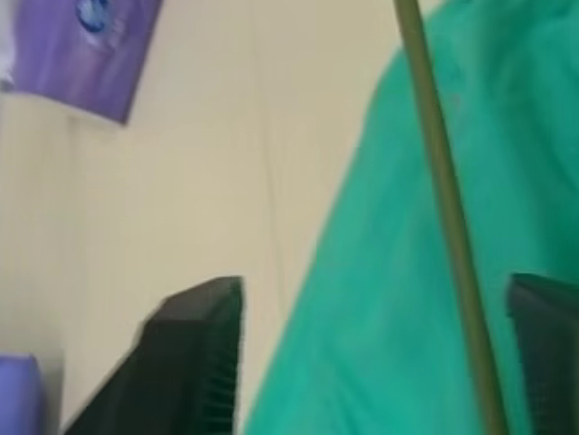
what's the real distance the spot at pixel column 58, row 340 to the spot at pixel column 403, row 329
A rough figure will do.

It's about 321 millimeters.

For this image, is the camera closer to the spot at pixel column 58, row 340 or not, when compared with the spot at pixel column 403, row 322? Yes or no?

No.

which is nearer, the spot at pixel column 313, row 356 or the spot at pixel column 403, row 329

The spot at pixel column 403, row 329, I think.

